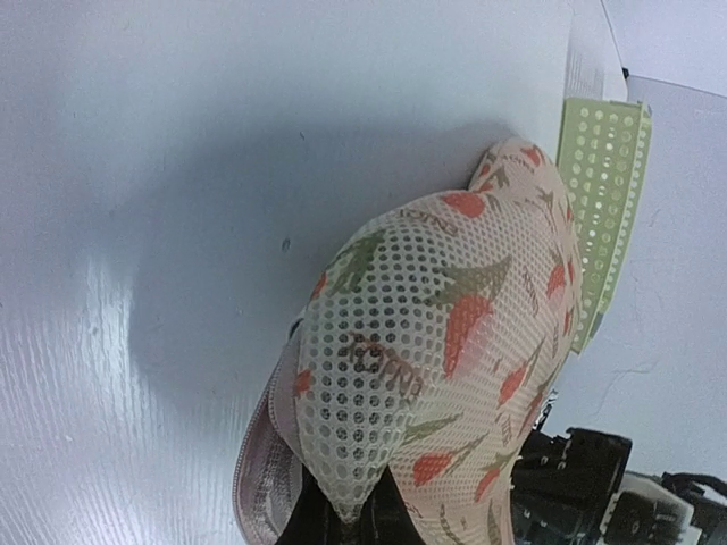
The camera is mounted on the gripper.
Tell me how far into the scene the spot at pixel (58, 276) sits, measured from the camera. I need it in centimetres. 9 cm
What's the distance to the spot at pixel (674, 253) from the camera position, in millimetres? 610 mm
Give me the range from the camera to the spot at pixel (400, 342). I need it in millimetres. 84 mm
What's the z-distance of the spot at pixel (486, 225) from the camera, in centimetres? 13 cm
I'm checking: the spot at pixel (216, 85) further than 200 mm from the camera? no
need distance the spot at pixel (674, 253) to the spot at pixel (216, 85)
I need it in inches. 34 in
